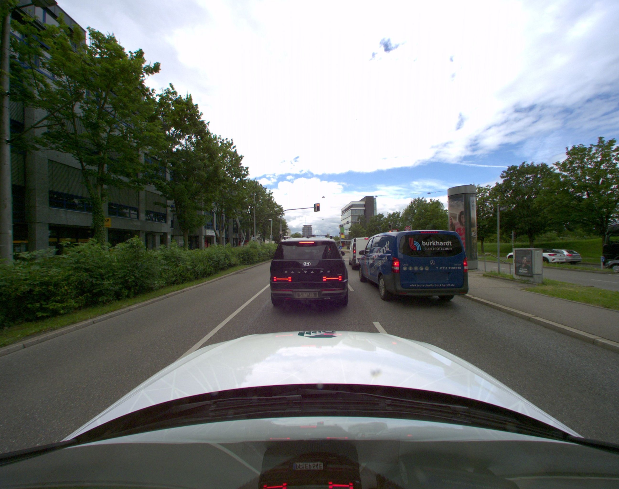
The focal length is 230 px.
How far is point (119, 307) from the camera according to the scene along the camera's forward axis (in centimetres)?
600

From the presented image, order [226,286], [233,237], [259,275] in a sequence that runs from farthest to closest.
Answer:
[233,237], [259,275], [226,286]

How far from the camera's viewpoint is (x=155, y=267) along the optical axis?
7877 millimetres

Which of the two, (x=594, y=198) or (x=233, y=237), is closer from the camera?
(x=594, y=198)

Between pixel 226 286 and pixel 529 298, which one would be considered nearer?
pixel 529 298

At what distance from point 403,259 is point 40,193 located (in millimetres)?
19291

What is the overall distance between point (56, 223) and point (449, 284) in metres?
20.4

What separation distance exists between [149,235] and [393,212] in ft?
171

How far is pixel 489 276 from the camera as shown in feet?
31.6

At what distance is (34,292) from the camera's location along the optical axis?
191 inches

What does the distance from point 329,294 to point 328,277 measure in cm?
36

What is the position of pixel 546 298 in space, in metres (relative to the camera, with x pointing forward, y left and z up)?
(5.76, -5.79, -1.36)

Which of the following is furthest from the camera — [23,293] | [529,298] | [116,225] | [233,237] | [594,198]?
[233,237]

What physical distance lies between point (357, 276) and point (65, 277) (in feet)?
30.7

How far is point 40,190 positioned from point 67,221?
84.2 inches

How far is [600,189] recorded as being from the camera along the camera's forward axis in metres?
20.7

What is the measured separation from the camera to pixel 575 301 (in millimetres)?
5441

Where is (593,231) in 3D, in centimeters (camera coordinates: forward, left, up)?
(2275, -2747, 116)

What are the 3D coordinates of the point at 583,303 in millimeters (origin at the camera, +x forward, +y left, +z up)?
(5289, -6146, -1351)

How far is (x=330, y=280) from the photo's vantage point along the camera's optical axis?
499cm

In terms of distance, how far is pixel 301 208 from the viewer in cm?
2871

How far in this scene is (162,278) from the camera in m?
8.34

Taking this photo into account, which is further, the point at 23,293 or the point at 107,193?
the point at 107,193
